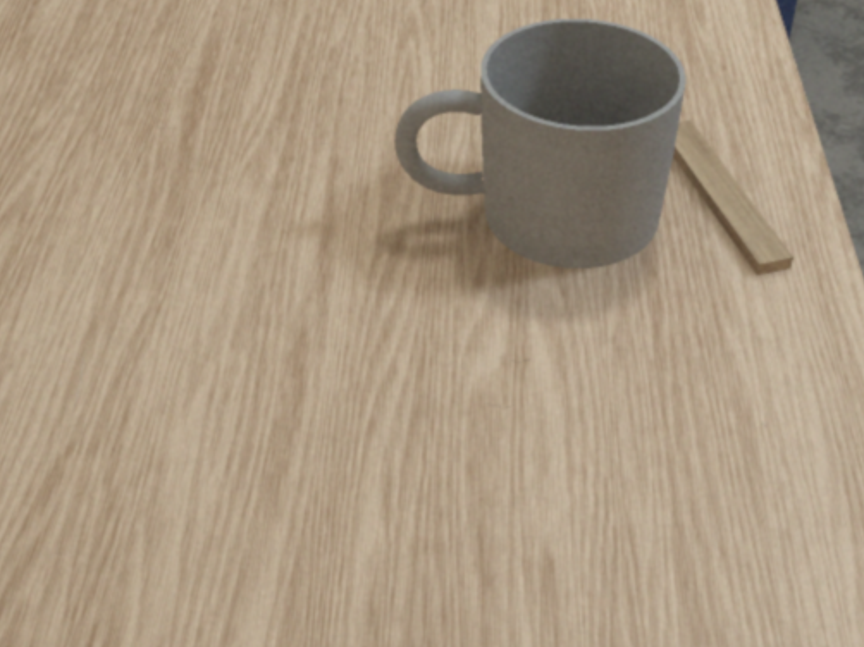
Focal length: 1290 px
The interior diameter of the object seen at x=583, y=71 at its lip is 84 mm.
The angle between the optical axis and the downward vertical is 46°.
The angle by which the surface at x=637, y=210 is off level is 87°.
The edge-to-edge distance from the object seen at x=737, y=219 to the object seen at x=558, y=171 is 22 mm.
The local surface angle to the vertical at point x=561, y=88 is 2°.
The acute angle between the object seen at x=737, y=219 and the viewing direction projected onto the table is 15°.
